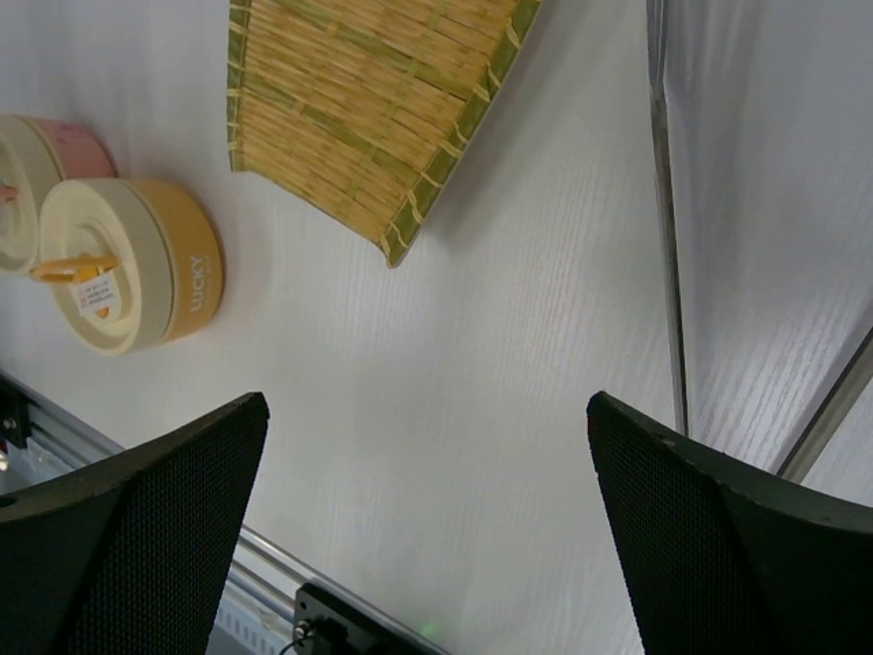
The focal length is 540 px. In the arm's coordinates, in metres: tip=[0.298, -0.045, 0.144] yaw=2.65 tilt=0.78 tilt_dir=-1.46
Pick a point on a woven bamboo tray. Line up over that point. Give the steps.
Woven bamboo tray: pixel (359, 98)
Going straight down, the gripper lands at: (558, 315)
Error right in the picture ≈ -0.104 m
Error up in the picture ≈ 0.103 m
Picture right, in the arm's axes = (cos(yaw), sin(yaw)) = (cos(2.65), sin(2.65)) = (-0.882, 0.472)
Picture up, in the arm's axes = (-sin(yaw), cos(yaw)) = (-0.472, -0.882)
Move = error right × picture right + error up × picture up = -0.104 × (-0.882, 0.472) + 0.103 × (-0.472, -0.882) = (0.043, -0.140) m
New position = tip + move = (0.298, -0.045) + (0.043, -0.140) = (0.341, -0.185) m
Distance to move = √(0.043² + (-0.140)²) = 0.146 m
Lined up before the move (within 0.02 m)? 0.146 ≥ 0.02, so no
